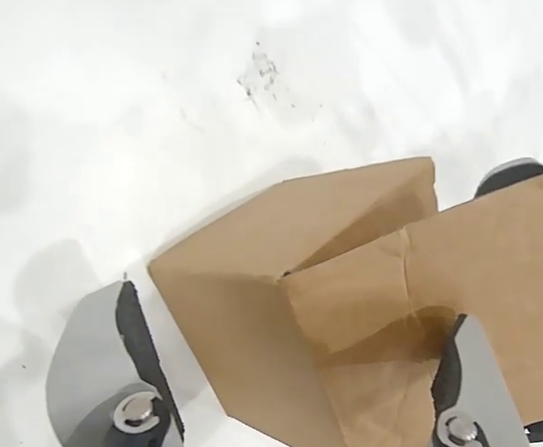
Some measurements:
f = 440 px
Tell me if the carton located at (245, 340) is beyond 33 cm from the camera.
No
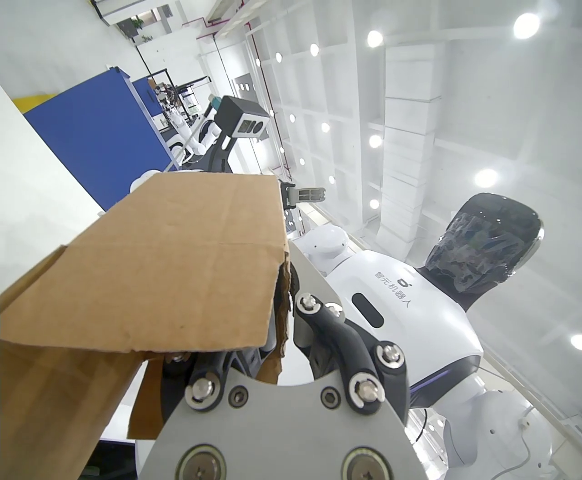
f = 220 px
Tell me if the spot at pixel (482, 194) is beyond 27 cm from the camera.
Yes
